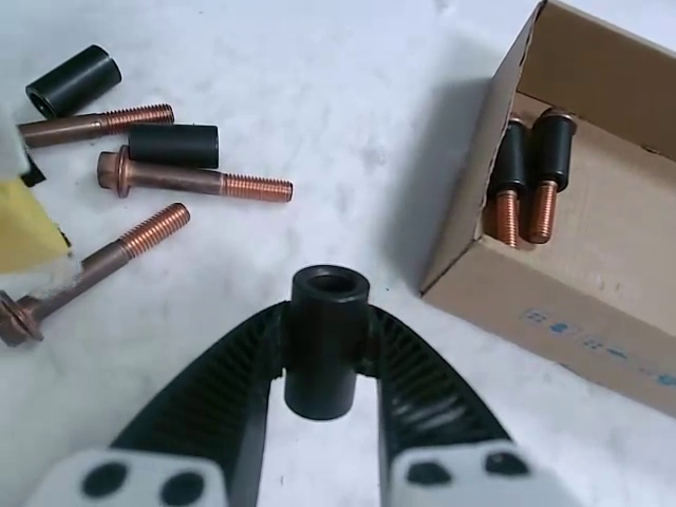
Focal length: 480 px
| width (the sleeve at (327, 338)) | 25 millimetres |
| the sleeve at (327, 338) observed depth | 118 millimetres |
